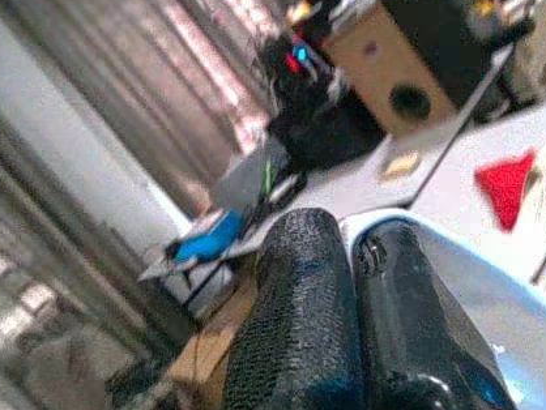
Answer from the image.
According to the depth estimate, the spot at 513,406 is 6.1 cm from the camera.
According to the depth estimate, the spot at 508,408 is 6.0 cm from the camera.
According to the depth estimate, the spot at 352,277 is 7.8 cm from the camera.
